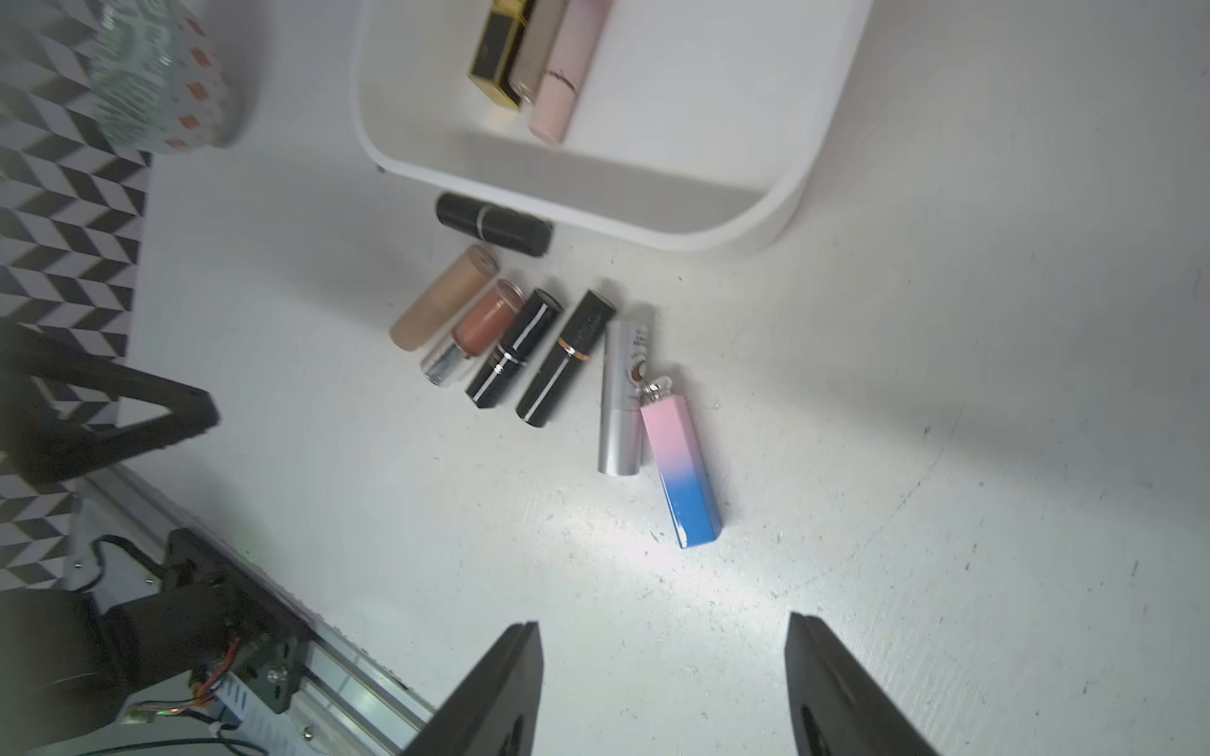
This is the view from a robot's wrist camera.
[INFO] the pink-and-blue lipstick at <681, 478> width estimate: 2.4cm.
[INFO] the pink-and-blue lipstick at <681, 478> camera distance: 20.9cm.
[INFO] camera-to-silver lipstick at <619, 406> distance: 22.1cm.
